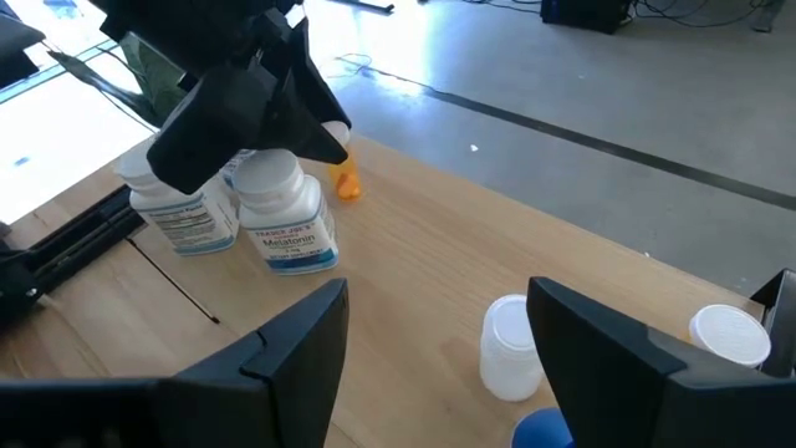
> is the robot hand on the right or left of the small white bottle seen at <513, 372> in this shot?
1) right
2) left
2) left
> If the robot moves its gripper to the left, does the gripper head toward the small orange bottle seen at <343, 172>?
1) Yes
2) No
1) Yes
> Relative to the small orange bottle seen at <343, 172>, is the small white bottle seen at <513, 372> up or down in the image?
1) up
2) down
2) down
> In this wrist-camera image, is the small white bottle seen at <513, 372> closer to the camera than the small orange bottle seen at <343, 172> or farther from it?
1) closer
2) farther
1) closer
